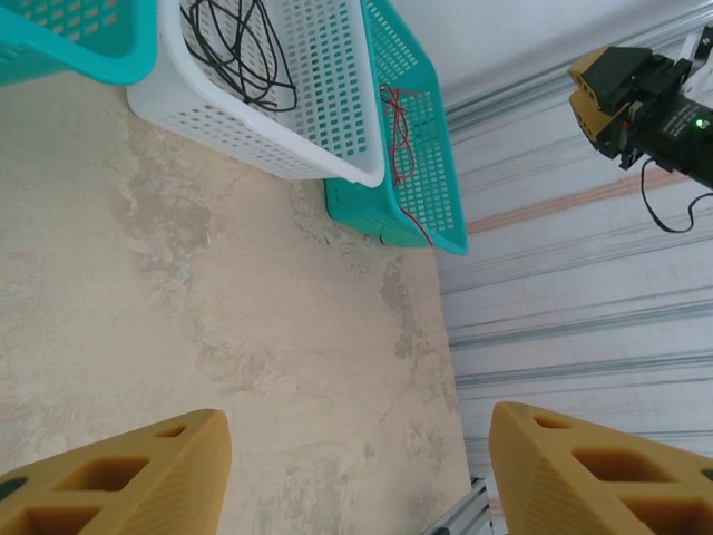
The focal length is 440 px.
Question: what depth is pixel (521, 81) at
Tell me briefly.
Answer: From where the picture was taken, pixel (521, 81) is about 85.3 centimetres away.

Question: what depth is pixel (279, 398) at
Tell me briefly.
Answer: From where the picture was taken, pixel (279, 398) is about 40.3 centimetres away.

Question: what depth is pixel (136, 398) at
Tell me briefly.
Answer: From where the picture was taken, pixel (136, 398) is about 29.1 centimetres away.

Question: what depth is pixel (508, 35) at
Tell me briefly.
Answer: From where the picture was taken, pixel (508, 35) is about 81.1 centimetres away.

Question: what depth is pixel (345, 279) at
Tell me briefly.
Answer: From where the picture was taken, pixel (345, 279) is about 55.0 centimetres away.

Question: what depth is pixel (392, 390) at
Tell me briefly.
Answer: From where the picture was taken, pixel (392, 390) is about 58.8 centimetres away.

